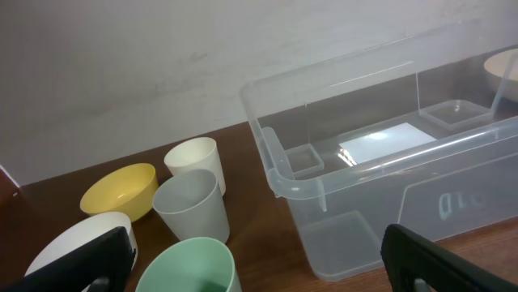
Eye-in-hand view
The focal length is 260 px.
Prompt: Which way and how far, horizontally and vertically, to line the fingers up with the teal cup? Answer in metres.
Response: 0.059 metres left, then 0.127 metres down

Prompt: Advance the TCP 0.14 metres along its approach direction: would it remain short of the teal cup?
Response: No

